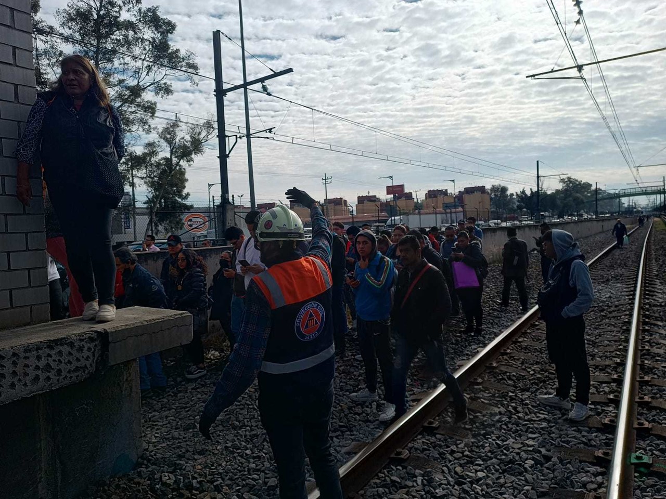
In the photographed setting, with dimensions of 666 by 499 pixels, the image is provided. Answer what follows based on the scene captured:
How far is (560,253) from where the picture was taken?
4.89 m

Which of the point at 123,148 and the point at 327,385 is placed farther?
the point at 123,148

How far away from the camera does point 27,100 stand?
133 inches

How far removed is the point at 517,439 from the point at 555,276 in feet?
5.43

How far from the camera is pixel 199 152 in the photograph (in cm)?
3039

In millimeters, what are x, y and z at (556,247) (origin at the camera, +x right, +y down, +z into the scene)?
(2224, -18, 4887)

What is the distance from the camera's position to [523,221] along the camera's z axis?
186 feet

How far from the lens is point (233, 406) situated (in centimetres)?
533

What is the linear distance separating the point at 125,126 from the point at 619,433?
74.7 feet

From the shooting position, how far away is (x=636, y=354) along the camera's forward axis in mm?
6680

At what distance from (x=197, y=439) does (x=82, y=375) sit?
179 centimetres

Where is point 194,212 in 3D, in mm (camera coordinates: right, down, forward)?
(-3870, -1038, 13703)

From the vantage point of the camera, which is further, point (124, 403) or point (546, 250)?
point (546, 250)

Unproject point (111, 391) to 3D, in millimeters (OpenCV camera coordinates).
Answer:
(-1719, 1098, 3803)

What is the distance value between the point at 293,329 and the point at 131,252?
4010 mm

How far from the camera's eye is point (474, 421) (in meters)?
4.80

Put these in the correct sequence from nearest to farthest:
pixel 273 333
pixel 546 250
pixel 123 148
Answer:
pixel 273 333 < pixel 123 148 < pixel 546 250

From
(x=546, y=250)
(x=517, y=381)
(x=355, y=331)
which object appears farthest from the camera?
(x=355, y=331)

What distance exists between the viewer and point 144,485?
3695mm

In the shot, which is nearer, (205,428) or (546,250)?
(205,428)

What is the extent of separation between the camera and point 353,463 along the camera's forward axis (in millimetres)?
3785

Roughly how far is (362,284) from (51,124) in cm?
330

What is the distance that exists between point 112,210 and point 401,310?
8.98 feet
